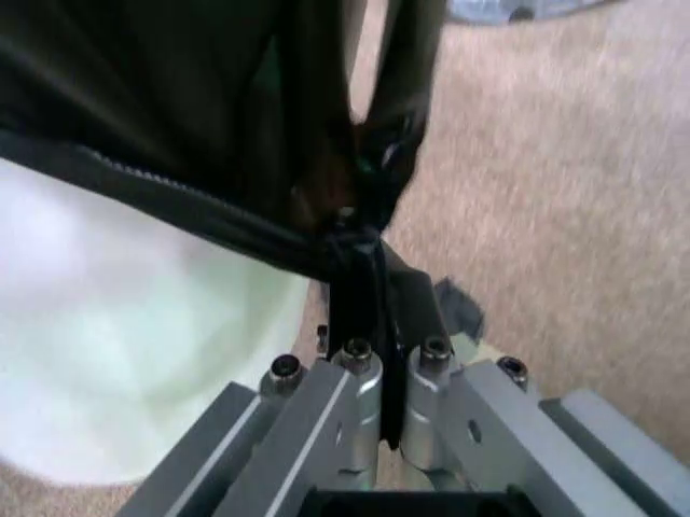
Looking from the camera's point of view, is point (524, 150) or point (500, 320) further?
point (524, 150)

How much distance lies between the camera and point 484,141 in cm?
40.7

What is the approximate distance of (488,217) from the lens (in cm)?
36.0

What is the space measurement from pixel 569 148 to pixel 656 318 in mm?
155

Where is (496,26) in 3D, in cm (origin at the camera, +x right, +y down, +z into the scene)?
(21.9, -25.4, 49.5)

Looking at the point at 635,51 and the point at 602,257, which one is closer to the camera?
the point at 602,257

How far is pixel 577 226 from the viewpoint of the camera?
0.333 meters

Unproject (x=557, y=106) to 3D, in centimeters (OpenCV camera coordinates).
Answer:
(25.0, -13.7, 40.4)

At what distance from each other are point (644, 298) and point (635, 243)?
42 millimetres

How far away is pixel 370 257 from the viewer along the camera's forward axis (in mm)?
123

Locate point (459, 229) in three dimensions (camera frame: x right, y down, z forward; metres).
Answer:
(0.121, -0.025, 0.362)

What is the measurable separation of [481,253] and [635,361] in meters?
0.135

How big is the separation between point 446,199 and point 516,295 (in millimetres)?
108

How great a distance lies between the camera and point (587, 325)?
0.969 feet

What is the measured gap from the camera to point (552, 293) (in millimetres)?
313

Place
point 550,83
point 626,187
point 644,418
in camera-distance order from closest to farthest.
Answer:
point 644,418 < point 626,187 < point 550,83

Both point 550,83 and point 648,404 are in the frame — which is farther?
point 550,83

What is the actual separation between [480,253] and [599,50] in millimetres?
276

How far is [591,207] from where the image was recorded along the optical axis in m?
0.338

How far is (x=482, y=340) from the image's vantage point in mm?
309

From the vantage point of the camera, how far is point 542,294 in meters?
0.315

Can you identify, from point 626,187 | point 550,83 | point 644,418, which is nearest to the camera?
point 644,418

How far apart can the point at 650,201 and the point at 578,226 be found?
0.219ft
